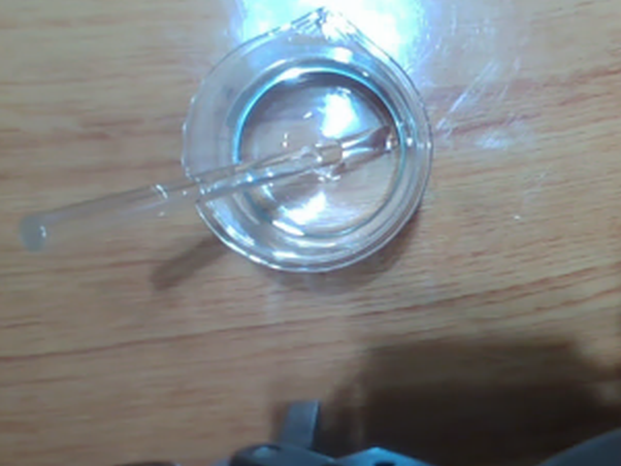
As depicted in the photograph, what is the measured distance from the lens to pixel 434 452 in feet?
1.43

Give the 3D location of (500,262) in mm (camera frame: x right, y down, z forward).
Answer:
(88, 14, 427)

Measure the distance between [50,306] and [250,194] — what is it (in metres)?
0.11

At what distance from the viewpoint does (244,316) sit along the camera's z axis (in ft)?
1.43

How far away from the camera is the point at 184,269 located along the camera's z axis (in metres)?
0.44

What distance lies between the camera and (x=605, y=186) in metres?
0.42

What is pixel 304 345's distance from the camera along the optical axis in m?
0.44

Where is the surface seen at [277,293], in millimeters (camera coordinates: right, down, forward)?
(-15, 28, 435)

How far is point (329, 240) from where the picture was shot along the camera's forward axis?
1.373ft

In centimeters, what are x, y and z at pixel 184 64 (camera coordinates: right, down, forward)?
(-5.8, -7.7, 42.8)

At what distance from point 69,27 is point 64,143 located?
0.174ft

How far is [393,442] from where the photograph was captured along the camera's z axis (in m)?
0.44

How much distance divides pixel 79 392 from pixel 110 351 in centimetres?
2.4

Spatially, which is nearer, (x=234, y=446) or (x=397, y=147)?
(x=397, y=147)

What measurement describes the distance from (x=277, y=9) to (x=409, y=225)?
117 mm

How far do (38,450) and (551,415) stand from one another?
239 millimetres

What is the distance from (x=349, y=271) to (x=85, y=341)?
0.415ft

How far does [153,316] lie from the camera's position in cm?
43.8

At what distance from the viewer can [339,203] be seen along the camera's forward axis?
16.64 inches
